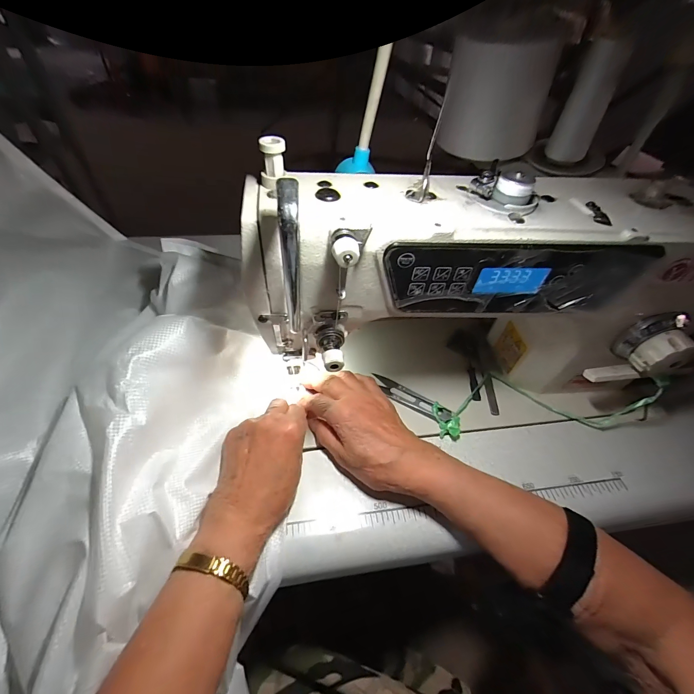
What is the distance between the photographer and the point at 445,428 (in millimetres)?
359

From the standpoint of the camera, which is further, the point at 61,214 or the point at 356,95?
the point at 356,95

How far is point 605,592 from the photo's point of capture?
0.799 ft

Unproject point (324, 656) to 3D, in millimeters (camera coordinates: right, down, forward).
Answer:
(-25, 348, 379)

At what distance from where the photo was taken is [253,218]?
210mm

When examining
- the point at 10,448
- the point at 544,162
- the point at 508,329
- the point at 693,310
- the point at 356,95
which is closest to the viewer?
the point at 10,448

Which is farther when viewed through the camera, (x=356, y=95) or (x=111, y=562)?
(x=356, y=95)

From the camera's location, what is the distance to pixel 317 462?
33.4 centimetres

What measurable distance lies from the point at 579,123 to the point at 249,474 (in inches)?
25.60

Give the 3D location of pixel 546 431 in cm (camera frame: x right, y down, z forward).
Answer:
(21.8, 9.2, 36.7)

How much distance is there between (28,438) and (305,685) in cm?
38.7

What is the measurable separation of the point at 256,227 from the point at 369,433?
0.643 ft

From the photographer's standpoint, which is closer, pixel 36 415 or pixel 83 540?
pixel 83 540

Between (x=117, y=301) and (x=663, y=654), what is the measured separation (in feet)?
2.002

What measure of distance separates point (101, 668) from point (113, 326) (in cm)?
33.1

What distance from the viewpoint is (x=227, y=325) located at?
0.320 m

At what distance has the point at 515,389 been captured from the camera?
1.314 ft

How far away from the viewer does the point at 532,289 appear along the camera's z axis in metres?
0.268

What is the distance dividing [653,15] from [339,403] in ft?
2.370

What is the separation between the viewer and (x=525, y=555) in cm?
25.8

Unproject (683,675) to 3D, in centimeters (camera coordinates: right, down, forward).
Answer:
(21.6, 21.1, 21.6)

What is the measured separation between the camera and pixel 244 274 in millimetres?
232

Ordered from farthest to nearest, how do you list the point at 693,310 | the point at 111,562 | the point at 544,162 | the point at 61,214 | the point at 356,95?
1. the point at 356,95
2. the point at 544,162
3. the point at 61,214
4. the point at 693,310
5. the point at 111,562
